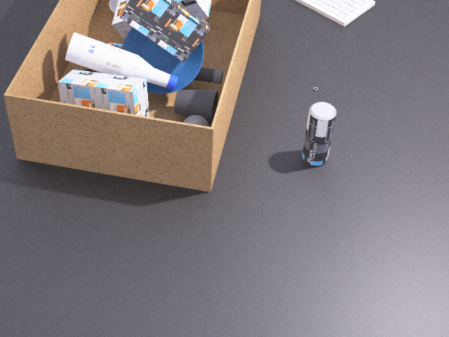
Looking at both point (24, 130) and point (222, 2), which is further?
point (222, 2)

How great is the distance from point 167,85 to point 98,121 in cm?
22.6

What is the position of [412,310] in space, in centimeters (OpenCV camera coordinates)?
(33.0, 24.9, 140.3)

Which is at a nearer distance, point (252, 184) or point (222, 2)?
point (252, 184)

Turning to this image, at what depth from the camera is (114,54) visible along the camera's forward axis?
1635mm

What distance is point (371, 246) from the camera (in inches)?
59.01

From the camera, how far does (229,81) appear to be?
157.2cm

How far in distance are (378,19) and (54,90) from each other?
2.696 ft

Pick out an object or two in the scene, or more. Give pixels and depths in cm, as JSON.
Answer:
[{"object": "cup", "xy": [196, 103], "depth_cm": 166.0}, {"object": "box", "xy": [167, 24], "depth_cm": 164.2}]

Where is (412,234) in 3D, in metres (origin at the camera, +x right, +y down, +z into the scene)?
(0.359, 0.125, 1.523)

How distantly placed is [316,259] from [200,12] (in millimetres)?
624

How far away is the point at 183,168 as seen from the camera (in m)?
1.543

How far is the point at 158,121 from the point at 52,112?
8.06 inches

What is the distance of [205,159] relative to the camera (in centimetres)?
151.2

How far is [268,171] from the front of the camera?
5.319 ft

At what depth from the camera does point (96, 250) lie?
1466 millimetres

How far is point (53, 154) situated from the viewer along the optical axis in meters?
1.587

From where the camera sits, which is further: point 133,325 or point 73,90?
point 73,90
